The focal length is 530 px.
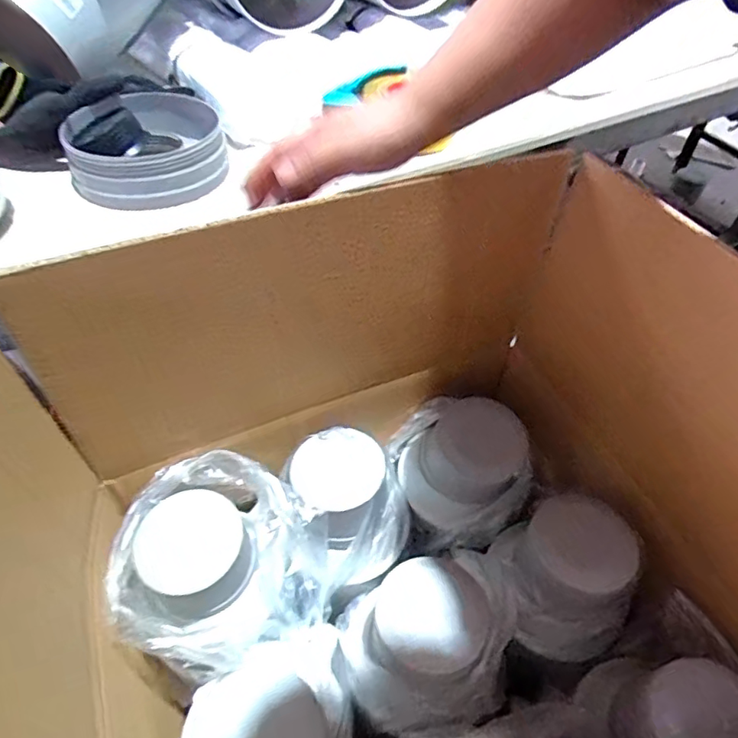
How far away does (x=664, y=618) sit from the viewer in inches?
19.59

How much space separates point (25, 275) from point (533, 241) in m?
0.44

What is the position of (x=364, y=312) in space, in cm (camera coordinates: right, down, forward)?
(-0.4, -5.6, 52.1)

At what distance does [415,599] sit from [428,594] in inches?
0.46

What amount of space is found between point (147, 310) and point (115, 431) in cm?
13.6

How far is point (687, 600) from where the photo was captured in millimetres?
492

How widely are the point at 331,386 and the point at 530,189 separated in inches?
11.03

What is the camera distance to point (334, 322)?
1.689ft

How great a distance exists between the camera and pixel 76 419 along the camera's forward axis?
454mm

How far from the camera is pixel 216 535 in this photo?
0.50m

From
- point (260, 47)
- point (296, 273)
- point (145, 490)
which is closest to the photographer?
point (296, 273)

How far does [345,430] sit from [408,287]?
0.17m

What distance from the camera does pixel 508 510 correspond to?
59.9cm

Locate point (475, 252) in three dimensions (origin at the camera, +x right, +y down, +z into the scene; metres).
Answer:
(0.106, -0.115, 0.526)

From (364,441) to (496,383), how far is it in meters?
0.18

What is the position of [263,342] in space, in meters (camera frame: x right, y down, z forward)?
(-0.099, -0.025, 0.496)

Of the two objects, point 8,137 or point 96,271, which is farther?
point 8,137

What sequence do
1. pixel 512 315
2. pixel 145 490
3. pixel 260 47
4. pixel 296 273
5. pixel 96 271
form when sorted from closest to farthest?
pixel 96 271
pixel 296 273
pixel 145 490
pixel 512 315
pixel 260 47

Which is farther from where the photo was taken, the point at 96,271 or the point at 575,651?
the point at 575,651

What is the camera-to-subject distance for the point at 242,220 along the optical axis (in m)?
0.39

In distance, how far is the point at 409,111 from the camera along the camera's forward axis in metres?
0.40

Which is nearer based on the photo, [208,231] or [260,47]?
[208,231]

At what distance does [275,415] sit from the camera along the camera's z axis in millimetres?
568
